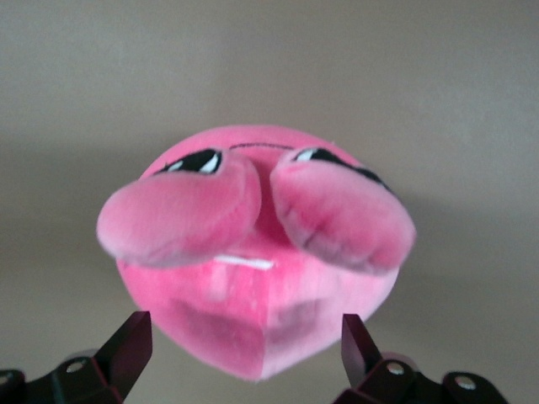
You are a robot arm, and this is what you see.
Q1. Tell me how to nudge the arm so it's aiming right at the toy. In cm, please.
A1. right 0.4; up 4.0

